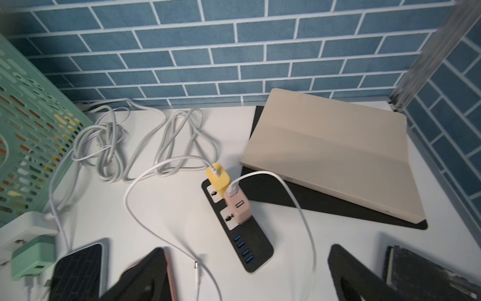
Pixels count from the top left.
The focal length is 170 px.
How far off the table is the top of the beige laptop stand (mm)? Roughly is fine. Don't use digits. thirty-one millimetres
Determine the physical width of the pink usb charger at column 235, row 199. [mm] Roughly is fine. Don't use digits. twenty-nine millimetres
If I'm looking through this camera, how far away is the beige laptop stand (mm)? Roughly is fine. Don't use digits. three hundred twenty-six millimetres
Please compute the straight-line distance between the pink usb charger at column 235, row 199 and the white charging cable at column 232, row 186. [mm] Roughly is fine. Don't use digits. twenty millimetres
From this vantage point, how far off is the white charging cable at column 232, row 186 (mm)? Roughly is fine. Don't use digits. two hundred thirty-six millimetres
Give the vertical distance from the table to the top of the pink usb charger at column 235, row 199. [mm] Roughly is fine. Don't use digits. ninety-one millimetres
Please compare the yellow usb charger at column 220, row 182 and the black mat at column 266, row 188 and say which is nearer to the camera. the yellow usb charger
